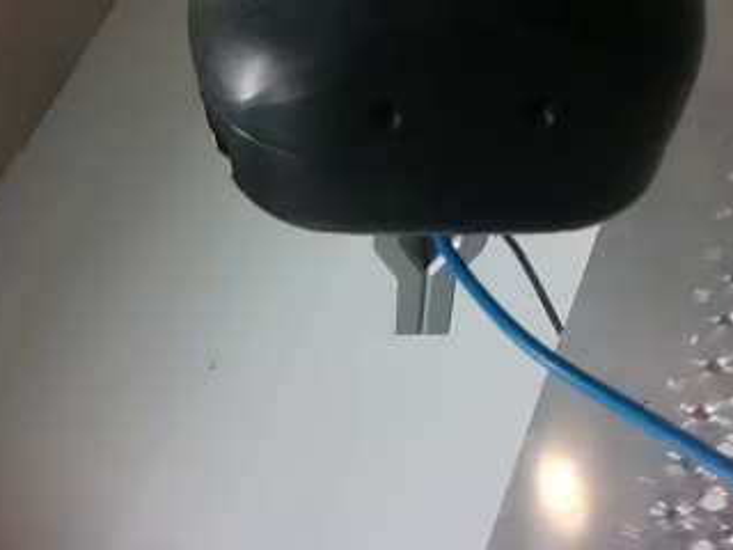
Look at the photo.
- farther one between the spot at pixel <88, 248> and the spot at pixel <294, 505>: the spot at pixel <88, 248>
- the spot at pixel <223, 514> z-depth: 1.19 m
- closer to viewer the spot at pixel <385, 305> vs the spot at pixel <90, 168>: the spot at pixel <385, 305>
- depth reading for the spot at pixel <147, 72>: 2.10 m
- the spot at pixel <19, 49> z-depth: 2.16 m
- line length the spot at pixel <147, 72> to the spot at pixel <88, 248>: 0.62 m
- 3D distance between the spot at pixel <223, 514> and the spot at pixel <385, 305>: 0.46 m
